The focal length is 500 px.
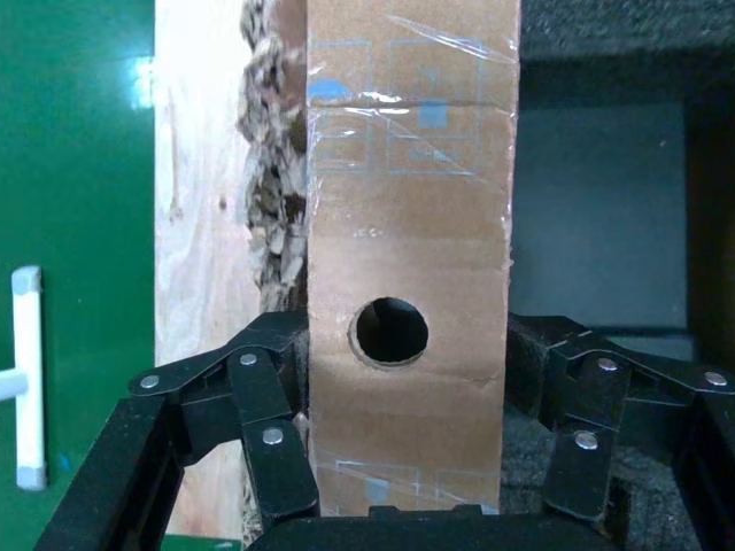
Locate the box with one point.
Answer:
(410, 208)

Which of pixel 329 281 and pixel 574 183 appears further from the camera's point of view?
pixel 574 183

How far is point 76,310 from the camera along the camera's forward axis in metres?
0.428

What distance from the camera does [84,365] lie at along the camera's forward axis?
1.420ft

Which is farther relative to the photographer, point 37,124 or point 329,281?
point 37,124

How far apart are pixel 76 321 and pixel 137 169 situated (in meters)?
0.144

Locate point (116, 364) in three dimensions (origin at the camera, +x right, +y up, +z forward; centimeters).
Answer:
(-21.8, -7.7, 42.9)

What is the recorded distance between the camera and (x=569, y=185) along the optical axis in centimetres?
35.2

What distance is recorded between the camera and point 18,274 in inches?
16.91

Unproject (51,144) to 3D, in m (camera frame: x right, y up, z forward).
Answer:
(-0.265, 0.110, 0.415)

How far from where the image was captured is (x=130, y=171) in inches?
16.12

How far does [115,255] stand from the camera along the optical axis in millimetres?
419

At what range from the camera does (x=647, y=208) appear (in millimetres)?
345

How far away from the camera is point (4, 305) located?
1.447 feet

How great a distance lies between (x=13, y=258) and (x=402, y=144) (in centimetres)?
44.2

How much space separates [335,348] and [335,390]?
12 millimetres

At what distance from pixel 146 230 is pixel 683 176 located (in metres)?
0.409
